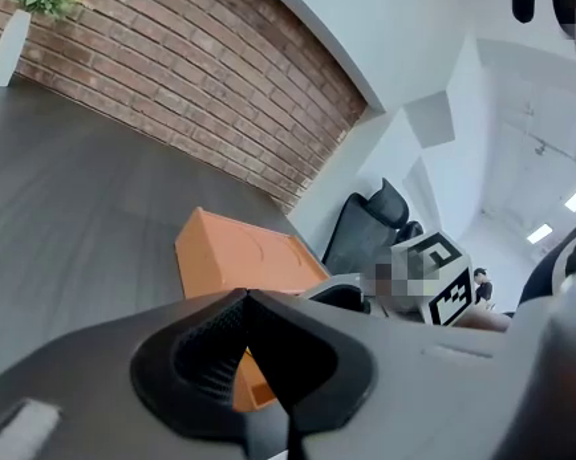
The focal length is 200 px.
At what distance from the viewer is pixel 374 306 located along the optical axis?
21.3cm

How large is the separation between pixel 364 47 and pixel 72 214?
3.284ft

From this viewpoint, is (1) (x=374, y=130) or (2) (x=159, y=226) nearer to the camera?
(2) (x=159, y=226)

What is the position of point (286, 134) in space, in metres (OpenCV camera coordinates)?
(0.002, -0.417, 0.823)

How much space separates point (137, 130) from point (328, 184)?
88.3cm

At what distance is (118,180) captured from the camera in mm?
288

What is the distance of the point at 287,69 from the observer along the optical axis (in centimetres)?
63.9

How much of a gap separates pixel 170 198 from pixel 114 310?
0.937 ft

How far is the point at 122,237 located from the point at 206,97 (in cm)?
59.6

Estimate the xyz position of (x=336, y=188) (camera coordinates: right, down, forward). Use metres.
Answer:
(0.239, -0.196, 0.974)

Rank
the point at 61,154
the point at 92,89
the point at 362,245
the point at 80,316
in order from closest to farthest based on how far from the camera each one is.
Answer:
1. the point at 80,316
2. the point at 61,154
3. the point at 92,89
4. the point at 362,245

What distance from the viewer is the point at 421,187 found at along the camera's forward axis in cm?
171.7

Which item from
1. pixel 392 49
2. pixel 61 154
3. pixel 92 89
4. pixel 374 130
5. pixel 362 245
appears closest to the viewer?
pixel 61 154

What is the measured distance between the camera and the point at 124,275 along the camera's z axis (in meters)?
0.188

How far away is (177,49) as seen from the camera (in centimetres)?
41.6

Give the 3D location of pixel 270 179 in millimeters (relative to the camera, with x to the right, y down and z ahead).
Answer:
(-82, -240, 935)

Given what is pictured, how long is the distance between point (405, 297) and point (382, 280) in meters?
0.034

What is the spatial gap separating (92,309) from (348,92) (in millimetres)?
1135

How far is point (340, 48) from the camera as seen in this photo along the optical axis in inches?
22.42

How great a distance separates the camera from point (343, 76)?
0.769 m

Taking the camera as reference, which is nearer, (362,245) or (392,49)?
(392,49)

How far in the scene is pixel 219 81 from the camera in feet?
1.813

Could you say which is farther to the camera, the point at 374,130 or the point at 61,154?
the point at 374,130
